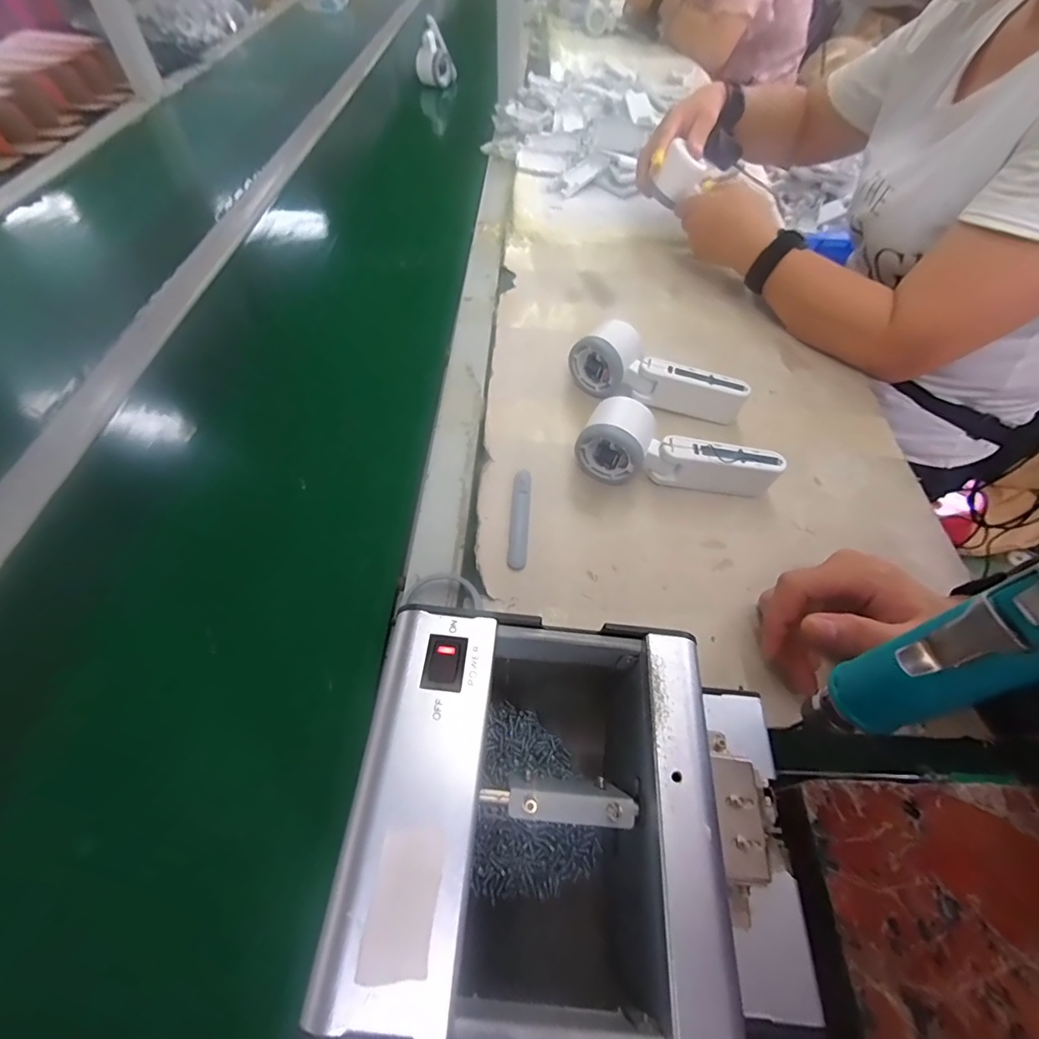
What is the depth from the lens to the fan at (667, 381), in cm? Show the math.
Edge pixels: (576, 342), (733, 421)
Physical span parallel to the image plane ≈ 17.2 cm
Span in the image = √((733 - 576)² + (421 - 342)²) = 176 px
Focal length ≈ 490 px
Depth = focal length × physical span / span in the image = 490 × 17.2 / 176 = 47.9 cm
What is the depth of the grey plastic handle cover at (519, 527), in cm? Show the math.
Edge pixels: (523, 470), (516, 571)
Physical span parallel to the image plane ≈ 8.3 cm
Span in the image = √((523 - 516)² + (571 - 470)²) = 101 px
Depth = focal length × physical span / span in the image = 490 × 8.3 / 101 = 40.3 cm
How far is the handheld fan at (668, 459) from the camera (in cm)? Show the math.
Edge pixels: (583, 427), (761, 494)
Physical span parallel to the image plane ≈ 15.9 cm
Span in the image = √((761 - 583)² + (494 - 427)²) = 190 px
Depth = focal length × physical span / span in the image = 490 × 15.9 / 190 = 41.0 cm
